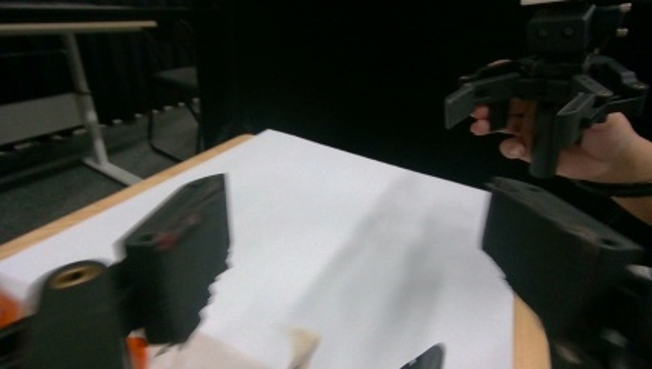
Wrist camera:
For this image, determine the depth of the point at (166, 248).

6.6 cm

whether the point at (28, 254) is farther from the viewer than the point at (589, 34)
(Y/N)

Y

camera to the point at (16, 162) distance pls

168.1 cm

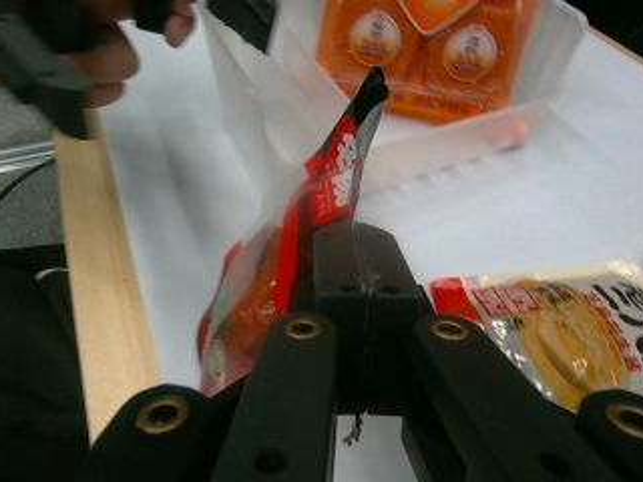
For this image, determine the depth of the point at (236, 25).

20.3 cm

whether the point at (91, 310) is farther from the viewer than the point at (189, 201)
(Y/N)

N

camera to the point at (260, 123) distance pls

23.9 cm

